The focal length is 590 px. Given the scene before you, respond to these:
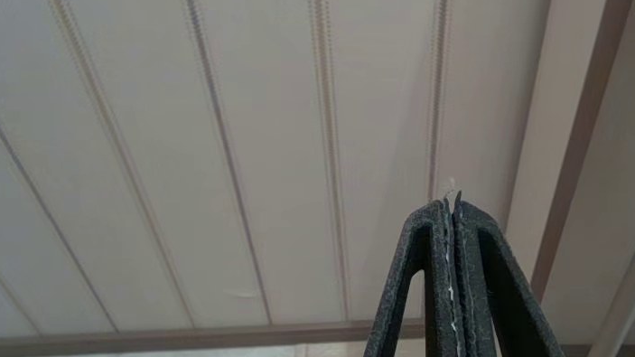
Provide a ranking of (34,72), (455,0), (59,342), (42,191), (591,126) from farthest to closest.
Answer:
(59,342)
(42,191)
(34,72)
(455,0)
(591,126)

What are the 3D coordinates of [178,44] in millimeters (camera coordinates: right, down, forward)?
(-137, -133, 641)

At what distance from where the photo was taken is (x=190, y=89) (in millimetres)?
673

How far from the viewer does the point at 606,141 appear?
2.047 ft

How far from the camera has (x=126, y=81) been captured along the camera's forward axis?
2.210 ft

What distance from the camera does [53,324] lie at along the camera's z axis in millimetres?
960

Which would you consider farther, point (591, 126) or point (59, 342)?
point (59, 342)

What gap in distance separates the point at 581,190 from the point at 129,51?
52.4 cm

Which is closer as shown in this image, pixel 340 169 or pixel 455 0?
pixel 455 0

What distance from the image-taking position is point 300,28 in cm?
61.9

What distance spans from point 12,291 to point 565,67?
816 millimetres

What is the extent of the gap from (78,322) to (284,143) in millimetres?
489

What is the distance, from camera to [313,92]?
665mm

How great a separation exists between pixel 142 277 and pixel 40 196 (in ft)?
0.58

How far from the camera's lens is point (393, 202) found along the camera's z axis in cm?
76.2

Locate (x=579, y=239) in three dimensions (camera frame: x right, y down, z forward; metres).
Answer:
(0.345, 0.079, 0.732)

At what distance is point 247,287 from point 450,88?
17.17 inches

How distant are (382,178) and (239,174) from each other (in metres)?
0.17

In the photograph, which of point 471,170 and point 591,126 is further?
point 471,170

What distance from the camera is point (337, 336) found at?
941 mm

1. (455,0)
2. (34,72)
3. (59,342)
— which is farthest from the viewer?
(59,342)

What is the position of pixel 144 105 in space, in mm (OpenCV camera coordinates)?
(-184, -78, 690)

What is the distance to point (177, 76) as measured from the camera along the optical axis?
66.4 centimetres
